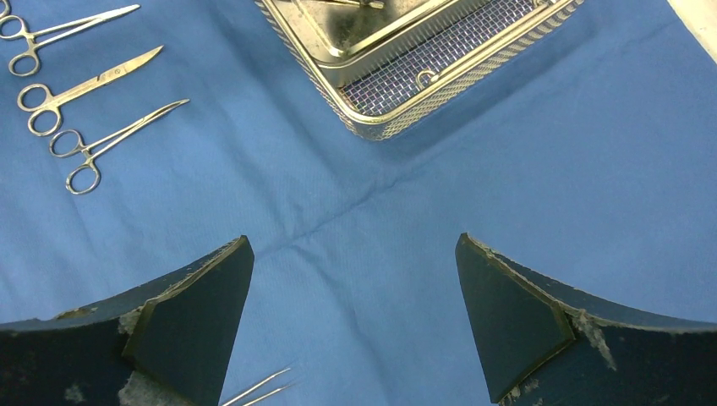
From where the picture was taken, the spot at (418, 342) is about 286 mm away.
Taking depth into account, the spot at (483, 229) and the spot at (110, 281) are 308 mm apart.
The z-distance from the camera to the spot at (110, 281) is 295 mm.
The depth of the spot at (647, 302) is 292 mm.
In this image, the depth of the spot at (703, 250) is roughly 300 mm.
